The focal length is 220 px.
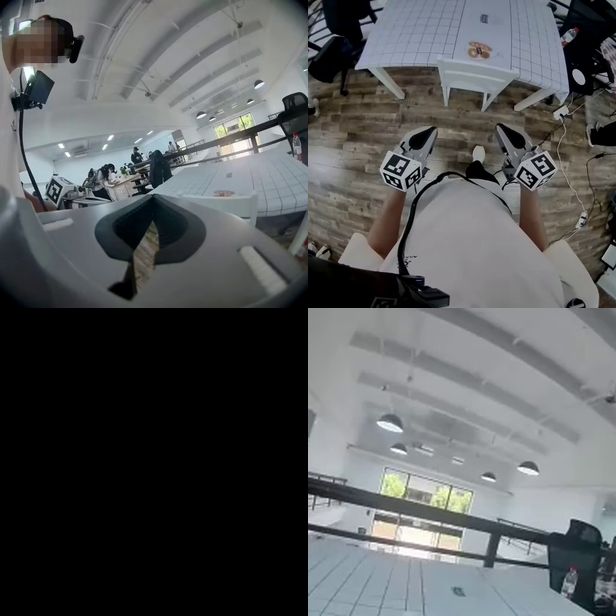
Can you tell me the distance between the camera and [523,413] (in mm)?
5073

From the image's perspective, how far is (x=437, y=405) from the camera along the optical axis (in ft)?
18.993

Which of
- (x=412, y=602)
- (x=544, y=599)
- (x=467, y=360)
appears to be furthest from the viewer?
(x=467, y=360)

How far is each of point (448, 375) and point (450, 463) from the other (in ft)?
8.753

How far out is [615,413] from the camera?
151.21 inches

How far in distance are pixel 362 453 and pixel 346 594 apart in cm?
657.2

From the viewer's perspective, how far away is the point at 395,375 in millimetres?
5231

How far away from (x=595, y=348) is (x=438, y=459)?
4.894m

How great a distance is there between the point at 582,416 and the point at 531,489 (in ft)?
7.604

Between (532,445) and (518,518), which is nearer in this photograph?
(518,518)

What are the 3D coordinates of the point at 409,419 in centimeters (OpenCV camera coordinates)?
(-144.9, -117.7, 673.1)

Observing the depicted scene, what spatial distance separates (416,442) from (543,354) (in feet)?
13.703

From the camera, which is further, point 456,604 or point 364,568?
point 364,568

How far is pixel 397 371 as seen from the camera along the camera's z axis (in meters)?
5.093

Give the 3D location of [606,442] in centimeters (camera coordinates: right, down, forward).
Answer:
(310.4, -63.6, 446.1)

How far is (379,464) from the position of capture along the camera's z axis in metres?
6.683

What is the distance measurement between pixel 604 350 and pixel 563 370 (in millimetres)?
939

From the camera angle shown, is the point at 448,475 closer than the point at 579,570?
No

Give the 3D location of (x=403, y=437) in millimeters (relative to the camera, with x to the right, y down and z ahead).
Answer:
(-1621, -713, 6782)

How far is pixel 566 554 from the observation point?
125.8cm

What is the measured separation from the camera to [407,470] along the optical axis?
6613mm

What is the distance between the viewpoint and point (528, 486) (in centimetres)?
585.3

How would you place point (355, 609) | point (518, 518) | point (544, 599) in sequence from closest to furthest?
1. point (355, 609)
2. point (544, 599)
3. point (518, 518)
